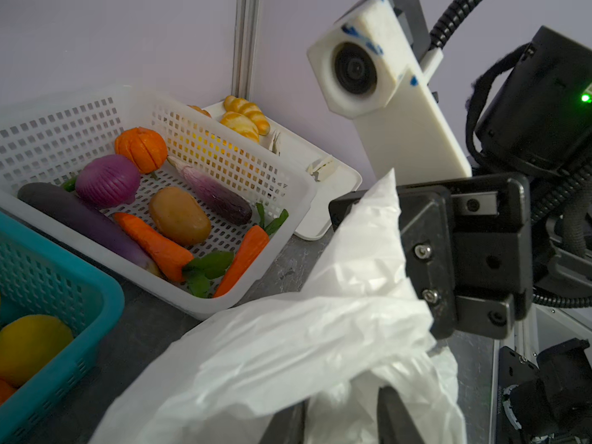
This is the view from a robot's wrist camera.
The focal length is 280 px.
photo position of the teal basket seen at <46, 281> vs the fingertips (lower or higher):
Higher
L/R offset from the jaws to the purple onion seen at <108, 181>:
Left 28.9 cm
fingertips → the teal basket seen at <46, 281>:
31.5 cm
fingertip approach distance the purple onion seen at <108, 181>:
30.2 cm
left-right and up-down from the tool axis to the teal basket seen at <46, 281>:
Left 26.5 cm, down 5.8 cm
